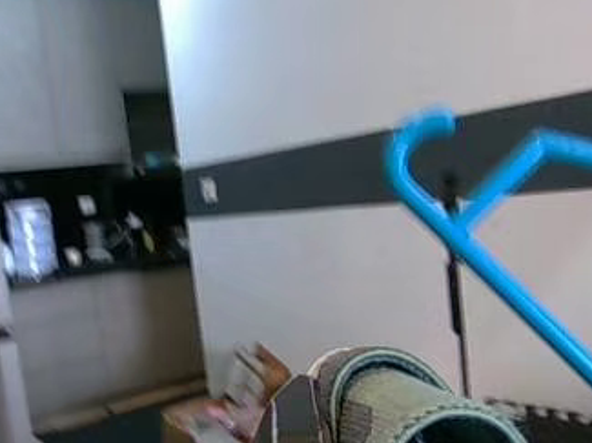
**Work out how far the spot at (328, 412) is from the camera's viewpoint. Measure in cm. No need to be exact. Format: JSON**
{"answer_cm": 9}

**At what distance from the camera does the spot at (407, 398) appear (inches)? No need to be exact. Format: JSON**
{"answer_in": 3}

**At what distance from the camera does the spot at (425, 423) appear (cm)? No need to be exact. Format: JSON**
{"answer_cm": 8}

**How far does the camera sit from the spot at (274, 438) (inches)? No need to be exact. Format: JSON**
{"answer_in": 3}

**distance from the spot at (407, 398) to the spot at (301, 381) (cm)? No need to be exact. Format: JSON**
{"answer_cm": 2}

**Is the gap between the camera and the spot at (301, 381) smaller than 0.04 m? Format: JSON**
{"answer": false}

